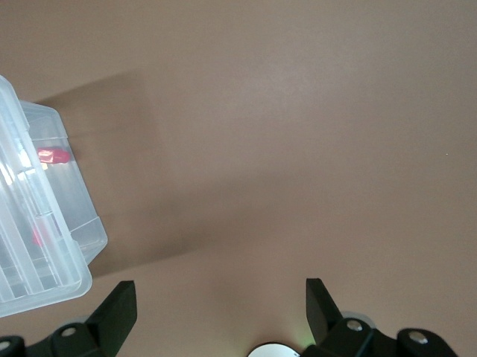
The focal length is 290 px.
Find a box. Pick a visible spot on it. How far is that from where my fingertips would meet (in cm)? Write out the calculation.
Where the fingertips would meet: pixel (221, 284), depth ≈ 16.4 cm
Box: pixel (52, 230), depth ≈ 49.4 cm
Forward = object depth − fingertip depth = 49.4 − 16.4 = 33.0 cm
Right of the fingertips ≈ -31.4 cm
Down from the fingertips ≈ 2.9 cm
Straight-line distance = √(forward² + right² + down²) = √(33.0² + (-31.4)² + 2.9²) = 45.6 cm
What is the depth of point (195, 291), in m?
0.686
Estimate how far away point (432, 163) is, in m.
0.599
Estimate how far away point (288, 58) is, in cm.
58.1
